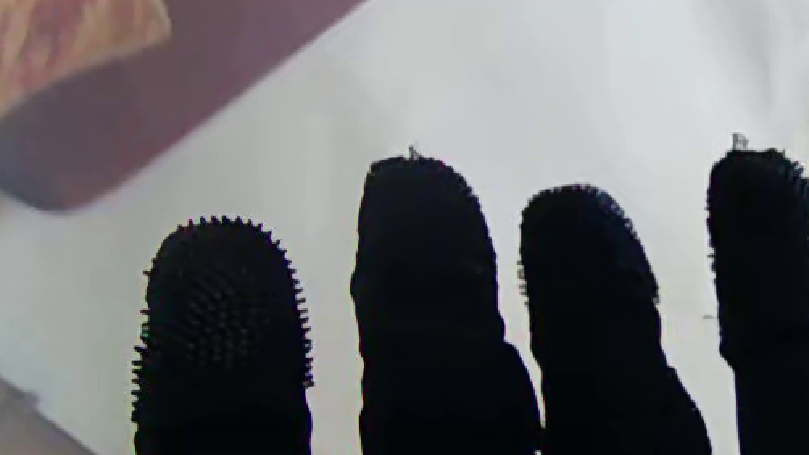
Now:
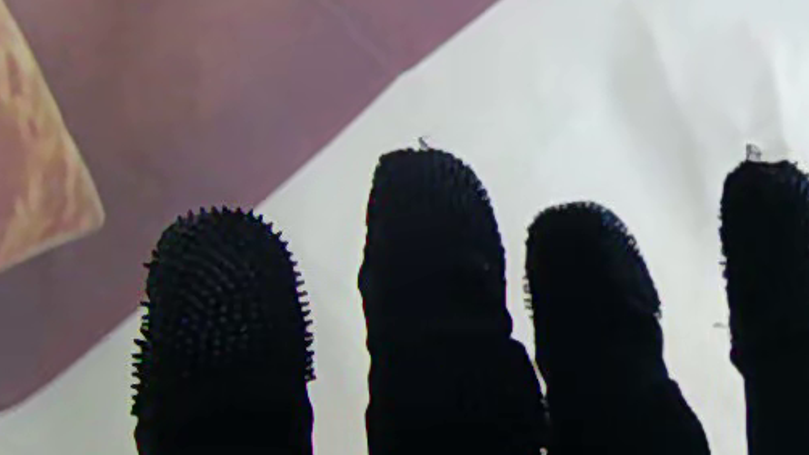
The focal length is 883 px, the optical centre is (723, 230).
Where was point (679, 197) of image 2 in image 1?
[746, 69]
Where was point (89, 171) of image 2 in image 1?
out of view
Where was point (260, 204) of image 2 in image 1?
[323, 32]
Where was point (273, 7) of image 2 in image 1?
out of view
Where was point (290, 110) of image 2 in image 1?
out of view
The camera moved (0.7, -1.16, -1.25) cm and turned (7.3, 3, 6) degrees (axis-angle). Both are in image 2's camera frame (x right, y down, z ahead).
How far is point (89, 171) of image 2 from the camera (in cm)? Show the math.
Same point in image 1: out of view, so can't triangulate
Depth ~ 66.7 cm
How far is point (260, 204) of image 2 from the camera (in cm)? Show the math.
Same point in image 1: (323, 32)
Lens distortion: small
With the camera's turn undone = (323, 32) rotated by (-7.3, -3, -6) degrees = (260, 189)
Shift in y = 189 - 204 = -15 px
Pixels from centre = 189 - 230 = -41 px
Depth = (focal length * move down - pixels from centre * move ahead) / shift = (883 * (-1.16) - (-41) * (-1.25)) / (-15) = (-1024.28 - 51.25) / (-15) = -1075.53 / (-15) = 71.7 cm
